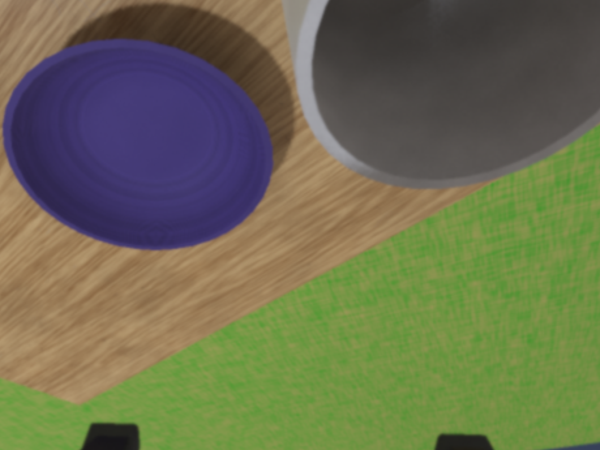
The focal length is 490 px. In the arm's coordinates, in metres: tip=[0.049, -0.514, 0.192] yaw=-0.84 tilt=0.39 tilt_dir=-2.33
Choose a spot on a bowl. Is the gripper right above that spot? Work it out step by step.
Bowl: pixel (137, 144)
Going straight down, the gripper lands at: (259, 76)
Error right in the picture ≈ -0.053 m
Error up in the picture ≈ -0.032 m
Picture right, in the arm's axes = (cos(yaw), sin(yaw)) = (cos(-0.84), sin(-0.84)) = (0.667, -0.745)
Picture up, in the arm's axes = (-sin(yaw), cos(yaw)) = (0.745, 0.667)
Move = error right * picture right + error up * picture up = -0.053 * (0.667, -0.745) + (-0.032) * (0.745, 0.667) = (-0.059, 0.018) m
New position = tip + move = (0.049, -0.514) + (-0.059, 0.018) = (-0.010, -0.496) m
Distance to move = sqrt((-0.059)^2 + 0.018^2) = 0.062 m
Lined up (within 0.02 m)? 0.062 >= 0.02, so no
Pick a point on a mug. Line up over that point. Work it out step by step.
Mug: pixel (462, 26)
Going straight down, the gripper lands at: (259, 76)
Error right in the picture ≈ 0.059 m
Error up in the picture ≈ 0.036 m
Picture right, in the arm's axes = (cos(yaw), sin(yaw)) = (cos(-0.84), sin(-0.84)) = (0.667, -0.745)
Picture up, in the arm's axes = (-sin(yaw), cos(yaw)) = (0.745, 0.667)
Move = error right * picture right + error up * picture up = 0.059 * (0.667, -0.745) + 0.036 * (0.745, 0.667) = (0.066, -0.020) m
New position = tip + move = (0.049, -0.514) + (0.066, -0.020) = (0.115, -0.534) m
Distance to move = sqrt(0.066^2 + (-0.020)^2) = 0.069 m
Lined up already (within 0.02 m)? 0.069 >= 0.02, so no
